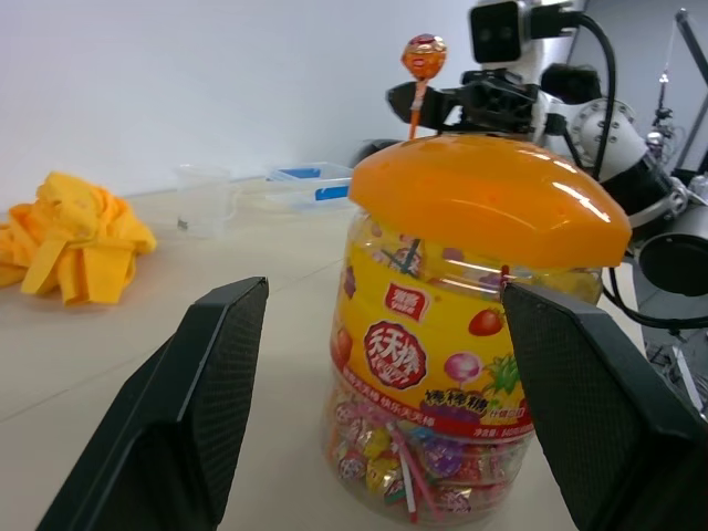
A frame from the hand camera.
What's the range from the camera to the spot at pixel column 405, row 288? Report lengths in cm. 17.2 cm
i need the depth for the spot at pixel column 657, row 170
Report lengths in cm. 36.7 cm
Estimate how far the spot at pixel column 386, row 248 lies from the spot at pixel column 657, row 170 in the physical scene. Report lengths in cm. 31.8 cm
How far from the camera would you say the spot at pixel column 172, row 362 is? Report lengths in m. 0.064 m
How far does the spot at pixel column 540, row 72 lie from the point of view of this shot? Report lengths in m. 0.329 m
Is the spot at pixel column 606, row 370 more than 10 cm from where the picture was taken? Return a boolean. false
